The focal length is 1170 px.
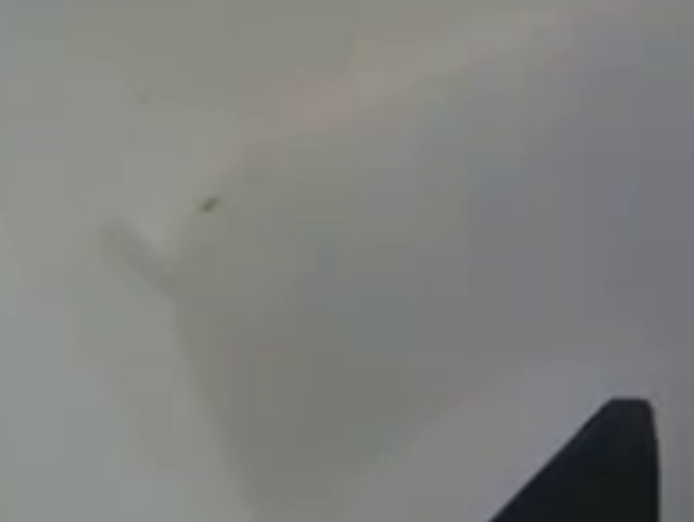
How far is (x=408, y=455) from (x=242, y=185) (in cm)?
5.6

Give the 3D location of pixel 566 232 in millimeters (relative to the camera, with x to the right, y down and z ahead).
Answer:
(37, -5, 193)

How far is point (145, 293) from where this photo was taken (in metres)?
0.202

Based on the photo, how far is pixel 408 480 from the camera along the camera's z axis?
18.2 centimetres

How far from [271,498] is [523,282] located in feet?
0.171

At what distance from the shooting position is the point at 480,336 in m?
0.189

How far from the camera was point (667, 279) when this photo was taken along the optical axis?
0.608 ft

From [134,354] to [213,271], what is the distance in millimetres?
19

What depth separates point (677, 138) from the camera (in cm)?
19.4

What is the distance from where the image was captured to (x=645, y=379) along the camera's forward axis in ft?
0.590

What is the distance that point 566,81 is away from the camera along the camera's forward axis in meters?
0.203

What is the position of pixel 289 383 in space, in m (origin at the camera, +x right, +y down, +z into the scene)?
(-0.008, 0.020, 0.193)

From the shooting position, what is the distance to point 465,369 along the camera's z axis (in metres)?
0.187

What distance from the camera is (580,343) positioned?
18.5 centimetres

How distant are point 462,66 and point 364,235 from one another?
0.036 m

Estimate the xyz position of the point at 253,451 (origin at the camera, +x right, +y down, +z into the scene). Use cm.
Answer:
(-1.4, 3.0, 19.0)

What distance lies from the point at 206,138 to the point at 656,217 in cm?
7.7
